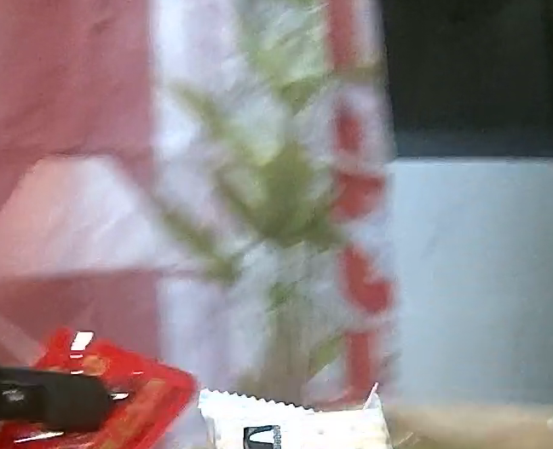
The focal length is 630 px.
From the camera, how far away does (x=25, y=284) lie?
1.910 ft

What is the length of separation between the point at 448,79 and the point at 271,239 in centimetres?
82.7

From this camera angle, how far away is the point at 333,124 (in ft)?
2.87

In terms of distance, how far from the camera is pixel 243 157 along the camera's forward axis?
0.77 m

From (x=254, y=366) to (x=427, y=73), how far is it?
0.92m

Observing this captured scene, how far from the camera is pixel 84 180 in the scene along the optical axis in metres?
0.63

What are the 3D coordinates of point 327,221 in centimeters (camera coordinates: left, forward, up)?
(-6.8, 85.1, 0.5)

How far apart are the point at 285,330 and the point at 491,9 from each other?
105.4 centimetres

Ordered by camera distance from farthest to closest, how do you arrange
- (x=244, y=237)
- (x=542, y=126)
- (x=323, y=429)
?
(x=542, y=126) → (x=244, y=237) → (x=323, y=429)

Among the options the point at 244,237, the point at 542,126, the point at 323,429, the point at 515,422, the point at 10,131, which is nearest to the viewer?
the point at 323,429

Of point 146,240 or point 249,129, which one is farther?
point 249,129

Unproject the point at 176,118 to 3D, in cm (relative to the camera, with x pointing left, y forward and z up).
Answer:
(11.2, 71.2, 12.1)

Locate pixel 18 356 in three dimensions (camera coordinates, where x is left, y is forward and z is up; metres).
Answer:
(0.250, 0.570, -0.119)

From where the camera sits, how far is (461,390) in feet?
3.90

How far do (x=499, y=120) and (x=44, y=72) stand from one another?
108.3cm

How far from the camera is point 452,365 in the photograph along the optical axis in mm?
1191

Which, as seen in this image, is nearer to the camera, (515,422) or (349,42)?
(515,422)

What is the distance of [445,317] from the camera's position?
3.925 ft

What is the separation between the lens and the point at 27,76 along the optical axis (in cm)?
59.7

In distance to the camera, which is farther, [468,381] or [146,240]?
[468,381]

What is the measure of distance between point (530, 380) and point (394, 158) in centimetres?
52.5

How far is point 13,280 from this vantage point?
57.4 cm

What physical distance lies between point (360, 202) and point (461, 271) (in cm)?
41.2
